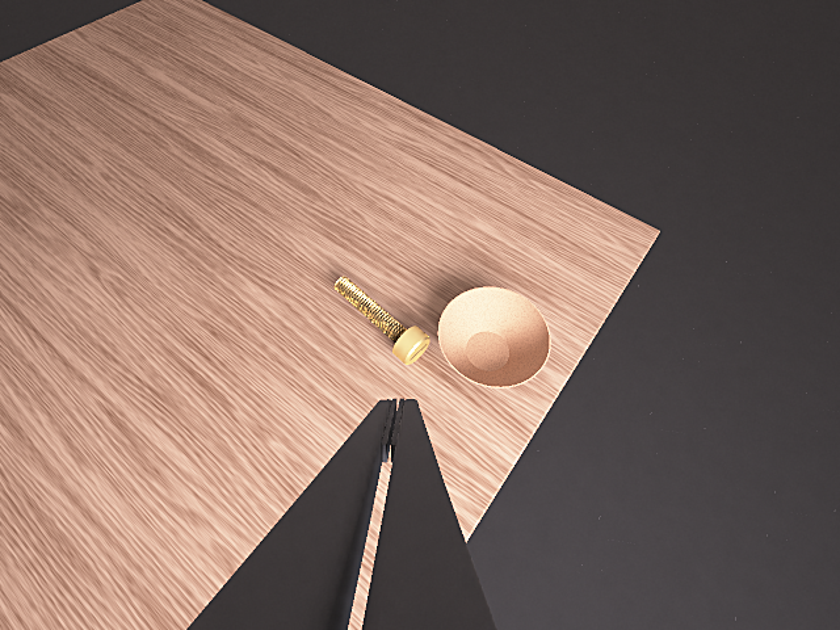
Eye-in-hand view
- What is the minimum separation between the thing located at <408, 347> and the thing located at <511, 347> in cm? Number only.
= 1.4
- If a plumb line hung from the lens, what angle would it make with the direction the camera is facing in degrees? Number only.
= 29
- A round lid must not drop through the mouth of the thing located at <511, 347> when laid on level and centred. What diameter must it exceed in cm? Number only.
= 10.9
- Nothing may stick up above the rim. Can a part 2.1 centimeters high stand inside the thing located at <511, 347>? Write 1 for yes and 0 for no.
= 1
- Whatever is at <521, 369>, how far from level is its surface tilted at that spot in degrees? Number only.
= 51
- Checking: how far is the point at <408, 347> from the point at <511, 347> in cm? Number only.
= 11.5
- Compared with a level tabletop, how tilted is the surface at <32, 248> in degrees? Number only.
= 0
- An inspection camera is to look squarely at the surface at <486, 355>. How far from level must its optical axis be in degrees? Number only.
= 90
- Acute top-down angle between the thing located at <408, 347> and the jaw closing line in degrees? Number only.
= 44
